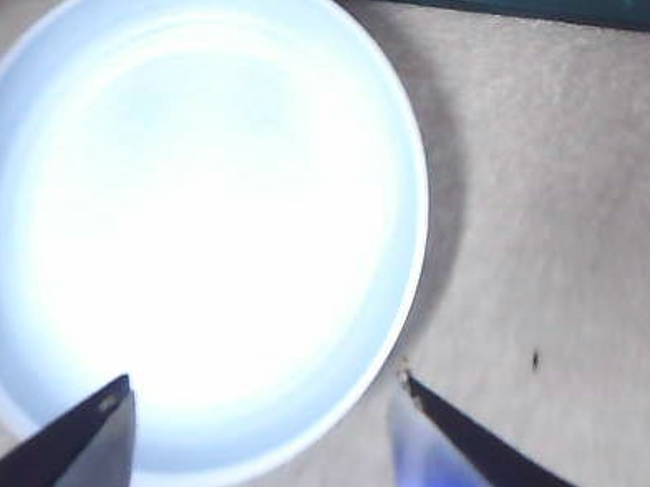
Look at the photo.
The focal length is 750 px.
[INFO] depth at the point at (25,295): 31.5 cm
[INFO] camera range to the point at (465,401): 27.0 cm
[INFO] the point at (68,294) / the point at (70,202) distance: 3.9 cm
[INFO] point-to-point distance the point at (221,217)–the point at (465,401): 11.6 cm
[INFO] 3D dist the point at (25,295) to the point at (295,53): 15.5 cm
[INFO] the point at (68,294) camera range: 31.0 cm
